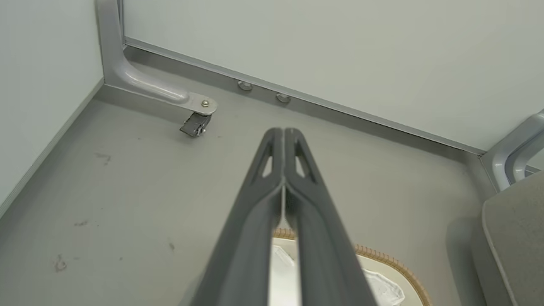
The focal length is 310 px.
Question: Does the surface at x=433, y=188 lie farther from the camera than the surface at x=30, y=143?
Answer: yes

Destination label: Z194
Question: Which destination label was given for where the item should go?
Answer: Z194

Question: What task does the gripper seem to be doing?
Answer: It seems to be reaching toward the white material in a tan-rimmed container, though the exact task isn't clear.

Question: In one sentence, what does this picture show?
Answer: It shows a gray gripper above a gray floor with white panels around it and a tan-rimmed container holding white material below.

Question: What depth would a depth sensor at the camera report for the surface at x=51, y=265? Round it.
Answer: 44 centimeters

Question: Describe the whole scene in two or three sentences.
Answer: A gray two-fingered gripper points forward over a plain gray floor, with white panels on the left and at the back. Gray metal supports stand near the panels, one with a caster-like part at its end. Below the gripper is a round-edged container with a tan rim and white material inside, and a gray upholstered-looking object sits at the right edge.

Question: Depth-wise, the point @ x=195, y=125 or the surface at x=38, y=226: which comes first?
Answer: the surface at x=38, y=226

